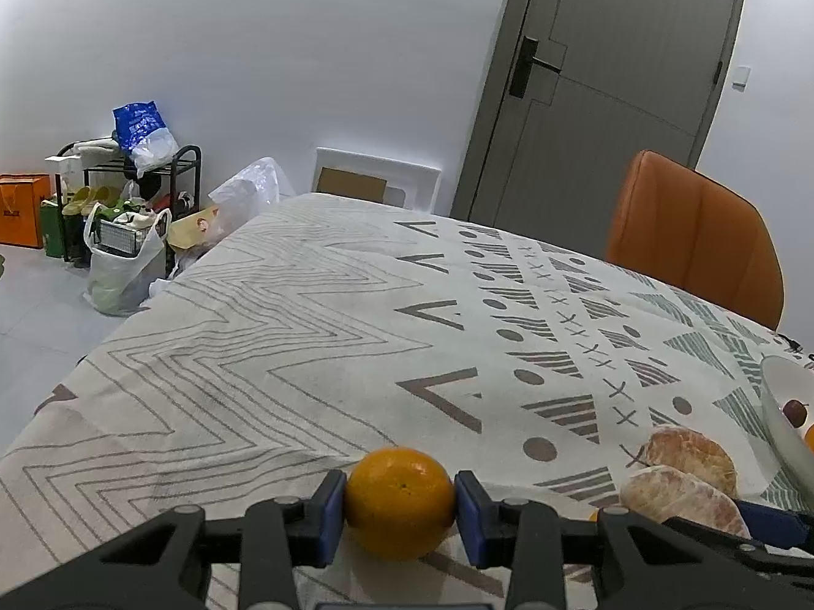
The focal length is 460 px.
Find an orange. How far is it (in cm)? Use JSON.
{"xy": [399, 504], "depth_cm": 12.8}
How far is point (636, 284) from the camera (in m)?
0.457
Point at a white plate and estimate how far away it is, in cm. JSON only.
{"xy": [786, 380], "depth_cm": 31.4}
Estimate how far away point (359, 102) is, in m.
1.423
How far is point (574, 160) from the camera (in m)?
1.484
